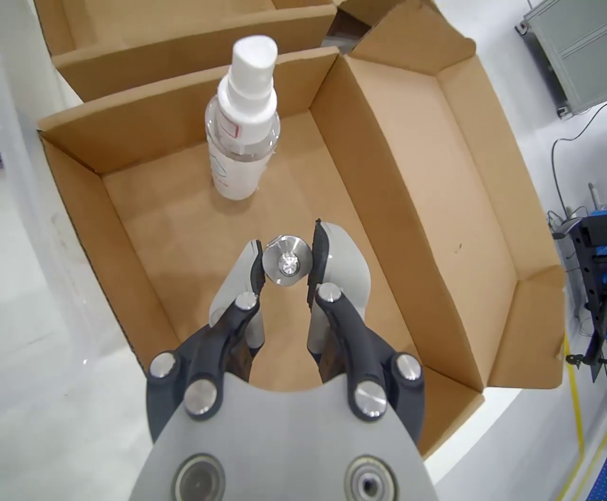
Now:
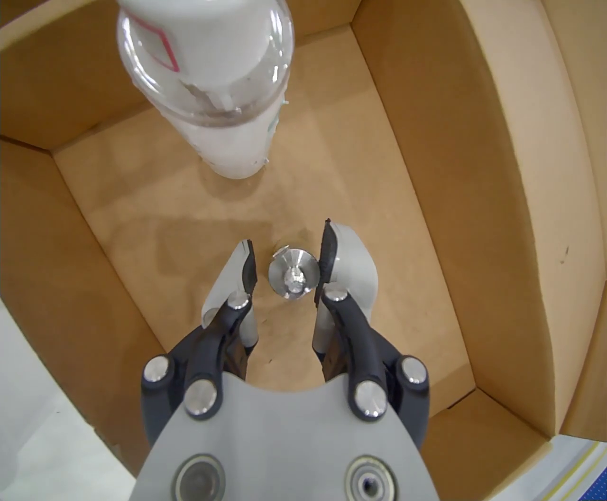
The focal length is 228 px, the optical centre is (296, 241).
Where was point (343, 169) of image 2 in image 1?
[307, 196]
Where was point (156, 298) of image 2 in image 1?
[170, 285]
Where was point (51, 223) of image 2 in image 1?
[105, 221]
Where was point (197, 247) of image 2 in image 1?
[204, 247]
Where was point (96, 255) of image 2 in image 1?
[128, 249]
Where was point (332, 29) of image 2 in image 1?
[298, 111]
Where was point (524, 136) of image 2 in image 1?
[410, 172]
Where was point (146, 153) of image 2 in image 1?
[173, 181]
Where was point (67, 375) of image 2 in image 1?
[121, 314]
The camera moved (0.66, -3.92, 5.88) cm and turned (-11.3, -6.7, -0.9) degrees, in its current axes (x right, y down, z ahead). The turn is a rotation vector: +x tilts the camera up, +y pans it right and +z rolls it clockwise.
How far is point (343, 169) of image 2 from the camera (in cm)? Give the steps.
Same point in image 1: (307, 196)
Lens distortion: small
Without the rotation = (307, 196) rotated by (11.3, 6.7, 0.9) degrees = (337, 146)
Disparity in y = 146 - 169 = -23 px
Pixels from centre = 146 - 241 = -95 px
Depth = (focal length * move down - pixels from centre * move ahead) / disparity = (228 * (-3.92) - (-95) * 5.88) / (-23) = (-893.76 - (-558.6)) / (-23) = -335.16 / (-23) = 14.6 cm
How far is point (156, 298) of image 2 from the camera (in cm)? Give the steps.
Same point in image 1: (170, 285)
Lens distortion: small
Without the rotation = (170, 285) rotated by (11.3, 6.7, 0.9) degrees = (204, 237)
Disparity in y = 237 - 298 = -61 px
Pixels from centre = 237 - 241 = -4 px
Depth = (focal length * move down - pixels from centre * move ahead) / disparity = (228 * (-3.92) - (-4) * 5.88) / (-61) = (-893.76 - (-23.52)) / (-61) = -870.24 / (-61) = 14.3 cm
